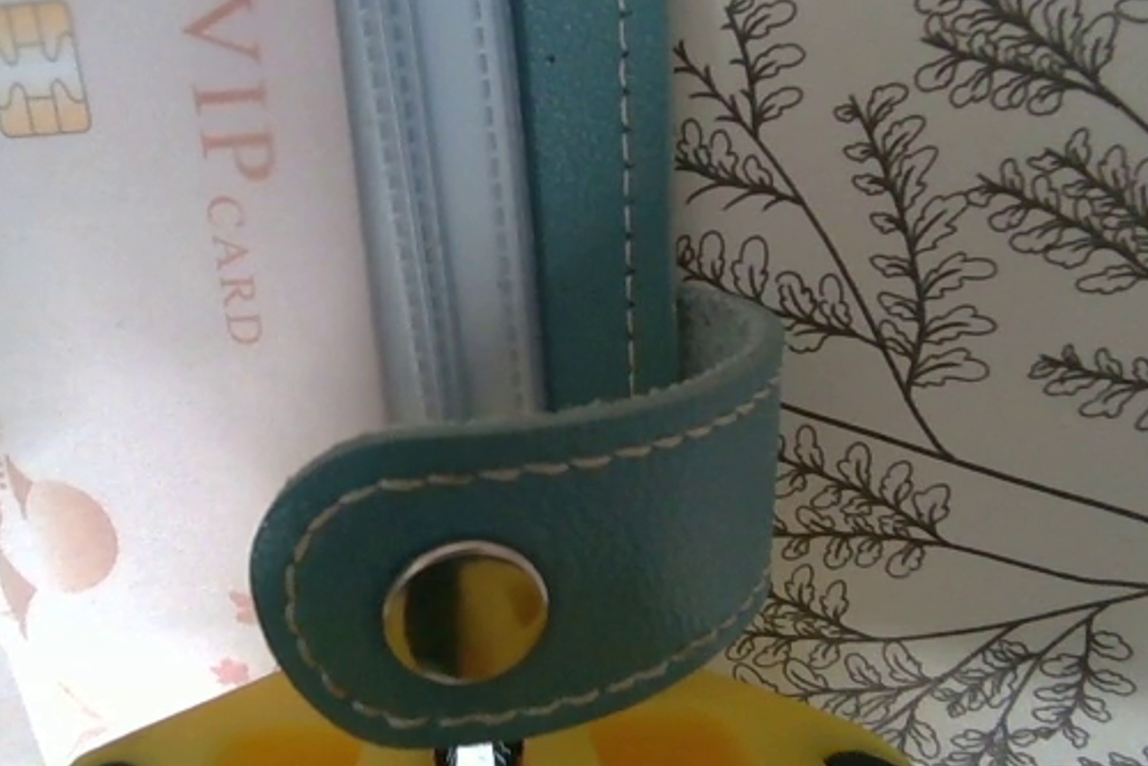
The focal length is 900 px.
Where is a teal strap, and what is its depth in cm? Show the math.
Position in the image: (636, 500)
Edge pixels: (283, 667), (774, 446)
Apparent size = sqrt((774 - 283)^2 + (667 - 446)^2) = 538 px
Physical size: about 3.8 cm
Depth = focal length * physical size / apparent size = 900 * 3.8 / 538 = 6.4 cm
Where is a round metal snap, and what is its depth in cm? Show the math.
Position in the image: (468, 608)
Edge pixels: (385, 613), (546, 613)
Apparent size = 546 - 385 = 161 px
Physical size: about 1.0 cm
Depth = focal length * physical size / apparent size = 900 * 1.0 / 161 = 5.6 cm
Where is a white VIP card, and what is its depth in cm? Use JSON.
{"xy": [63, 152], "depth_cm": 8.1}
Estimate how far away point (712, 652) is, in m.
0.065
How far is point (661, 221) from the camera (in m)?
0.077
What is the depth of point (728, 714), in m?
0.069
